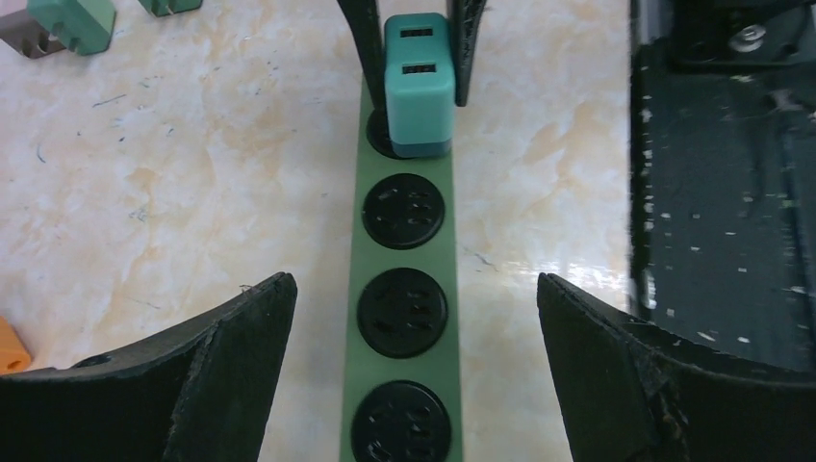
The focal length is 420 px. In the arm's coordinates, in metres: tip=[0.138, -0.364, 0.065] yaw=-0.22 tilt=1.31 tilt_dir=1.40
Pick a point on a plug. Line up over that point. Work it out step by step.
Plug: at (420, 77)
Spot straight below the gripper: (422, 296)
Offset right in the picture: about 0.008 m
Offset up in the picture: about 0.068 m
Picture right, in the arm's axes = (cos(yaw), sin(yaw)) = (cos(-0.22), sin(-0.22)) = (0.976, -0.218)
Picture up, in the arm's axes = (-sin(yaw), cos(yaw)) = (0.218, 0.976)
Move = offset right * picture right + offset up * picture up = 0.008 * (0.976, -0.218) + 0.068 * (0.218, 0.976) = (0.023, 0.065) m
Target = tip + move = (0.138, -0.364) + (0.023, 0.065) = (0.161, -0.299) m
Distance to move = sqrt(0.023^2 + 0.065^2) = 0.069 m
Lined up already (within 0.02 m)? 0.069 >= 0.02, so no
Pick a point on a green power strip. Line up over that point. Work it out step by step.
Green power strip: at (403, 414)
Spot straight below the gripper: (422, 296)
Offset right in the picture: about -0.007 m
Offset up in the picture: about -0.043 m
Picture right, in the arm's axes = (cos(yaw), sin(yaw)) = (cos(-0.22), sin(-0.22)) = (0.976, -0.218)
Picture up, in the arm's axes = (-sin(yaw), cos(yaw)) = (0.218, 0.976)
Move = offset right * picture right + offset up * picture up = -0.007 * (0.976, -0.218) + (-0.043) * (0.218, 0.976) = (-0.016, -0.040) m
Target = tip + move = (0.138, -0.364) + (-0.016, -0.040) = (0.122, -0.404) m
Distance to move = sqrt((-0.016)^2 + (-0.040)^2) = 0.043 m
Lined up already (within 0.02 m)? 0.043 >= 0.02, so no
